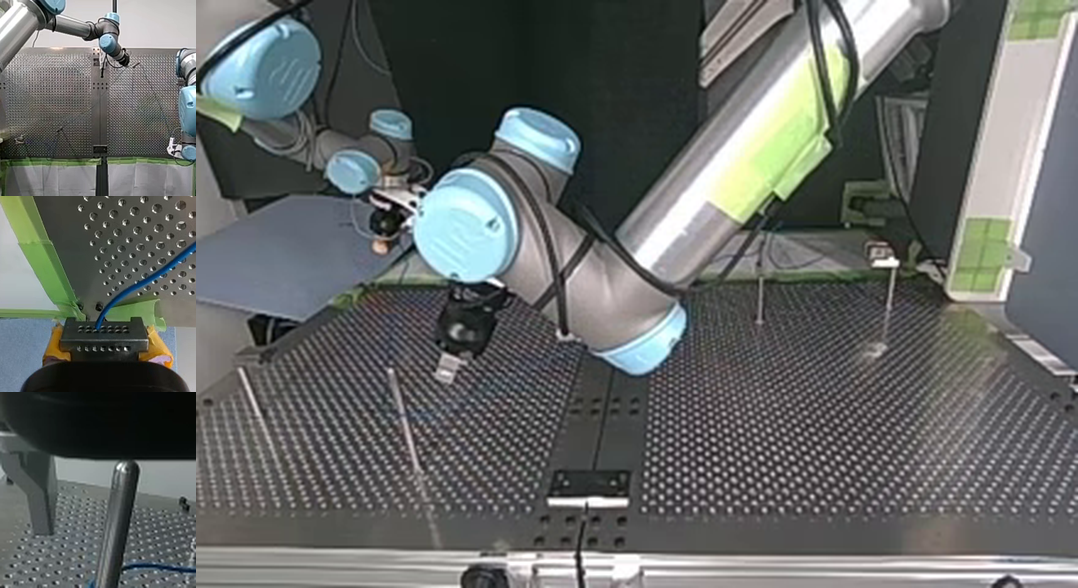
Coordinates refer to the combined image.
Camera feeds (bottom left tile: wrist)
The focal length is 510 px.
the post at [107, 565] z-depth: 23.9 cm
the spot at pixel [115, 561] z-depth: 23.9 cm
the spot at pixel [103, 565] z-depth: 24.0 cm
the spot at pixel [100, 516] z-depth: 61.3 cm
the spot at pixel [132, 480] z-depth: 22.8 cm
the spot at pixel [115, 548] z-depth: 23.7 cm
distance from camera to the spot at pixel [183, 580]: 48.5 cm
